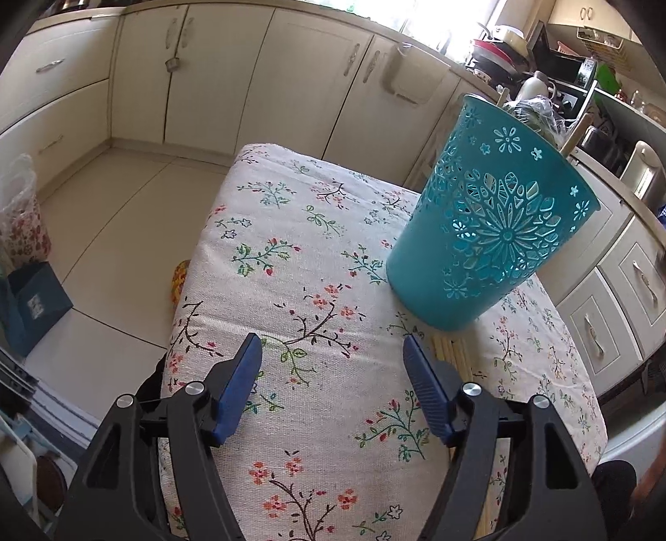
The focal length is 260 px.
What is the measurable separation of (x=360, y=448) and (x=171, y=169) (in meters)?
1.173

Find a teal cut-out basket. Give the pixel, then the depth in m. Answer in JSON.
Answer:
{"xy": [492, 234], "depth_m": 0.129}

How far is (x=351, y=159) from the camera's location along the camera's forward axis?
984mm

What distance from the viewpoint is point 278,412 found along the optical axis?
11.2 cm

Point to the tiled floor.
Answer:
(102, 208)

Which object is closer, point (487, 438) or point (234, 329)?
point (487, 438)

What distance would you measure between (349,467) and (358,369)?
0.197 ft

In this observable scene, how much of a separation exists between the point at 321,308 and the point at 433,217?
9.6 centimetres

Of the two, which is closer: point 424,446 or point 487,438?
point 487,438

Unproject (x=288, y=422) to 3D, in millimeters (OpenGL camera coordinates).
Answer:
(-22, -75, -110)

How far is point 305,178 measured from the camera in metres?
0.274

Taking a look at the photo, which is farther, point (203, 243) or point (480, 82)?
point (480, 82)

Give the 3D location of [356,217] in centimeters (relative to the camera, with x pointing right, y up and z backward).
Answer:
(2.4, 5.4, -25.8)

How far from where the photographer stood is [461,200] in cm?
13.9

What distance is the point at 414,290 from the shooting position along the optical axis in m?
0.189

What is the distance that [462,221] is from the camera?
0.466 ft

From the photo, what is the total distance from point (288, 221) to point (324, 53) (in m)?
0.852

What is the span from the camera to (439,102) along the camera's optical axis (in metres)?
0.776

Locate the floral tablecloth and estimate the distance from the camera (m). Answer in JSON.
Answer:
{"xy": [299, 259], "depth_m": 0.190}

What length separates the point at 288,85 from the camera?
0.756 meters
